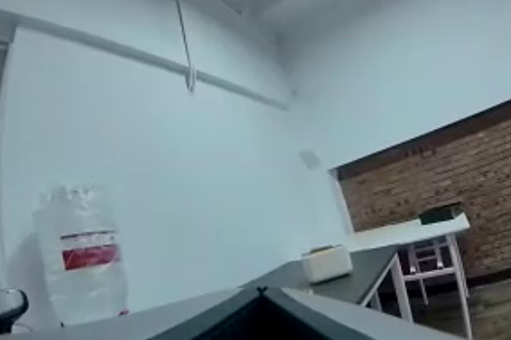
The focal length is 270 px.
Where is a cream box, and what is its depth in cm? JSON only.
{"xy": [324, 263], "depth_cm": 107.7}
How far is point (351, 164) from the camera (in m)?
2.511
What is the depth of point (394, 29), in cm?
215.7
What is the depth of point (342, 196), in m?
2.529
